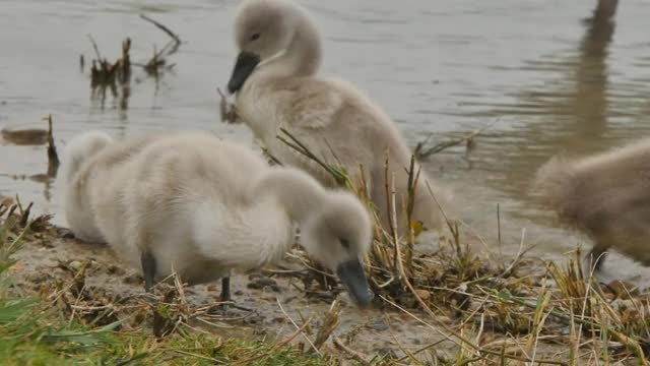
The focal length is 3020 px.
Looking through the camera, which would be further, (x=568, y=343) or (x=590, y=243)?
(x=590, y=243)

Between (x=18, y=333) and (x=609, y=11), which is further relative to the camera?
(x=609, y=11)

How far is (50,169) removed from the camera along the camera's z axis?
51.0ft

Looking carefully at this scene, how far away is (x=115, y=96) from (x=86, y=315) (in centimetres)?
1096

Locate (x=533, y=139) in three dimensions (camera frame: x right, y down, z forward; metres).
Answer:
(1.27, -0.26, 18.37)

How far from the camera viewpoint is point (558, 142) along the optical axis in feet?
60.0

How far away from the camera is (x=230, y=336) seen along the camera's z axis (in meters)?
9.82

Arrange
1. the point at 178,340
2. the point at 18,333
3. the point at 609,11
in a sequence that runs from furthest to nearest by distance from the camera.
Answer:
1. the point at 609,11
2. the point at 178,340
3. the point at 18,333

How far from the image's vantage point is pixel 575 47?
82.5 ft

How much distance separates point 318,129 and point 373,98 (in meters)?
7.01

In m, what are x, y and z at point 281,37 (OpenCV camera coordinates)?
(-0.22, -0.73, 15.03)

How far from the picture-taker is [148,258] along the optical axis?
10.6m

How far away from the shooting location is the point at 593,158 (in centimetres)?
1279

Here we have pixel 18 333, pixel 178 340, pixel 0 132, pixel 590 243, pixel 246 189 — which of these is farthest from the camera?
pixel 0 132

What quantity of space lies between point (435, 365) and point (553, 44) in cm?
1701

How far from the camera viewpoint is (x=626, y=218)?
38.9 feet

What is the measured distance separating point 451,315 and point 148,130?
766 centimetres

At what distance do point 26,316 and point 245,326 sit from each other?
8.39ft

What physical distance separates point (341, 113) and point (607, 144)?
15.3ft

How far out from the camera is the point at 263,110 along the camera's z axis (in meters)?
14.2

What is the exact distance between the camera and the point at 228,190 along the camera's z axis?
33.6ft

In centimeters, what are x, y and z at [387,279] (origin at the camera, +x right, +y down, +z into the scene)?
(22, 35, 1084)

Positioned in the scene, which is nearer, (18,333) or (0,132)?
(18,333)
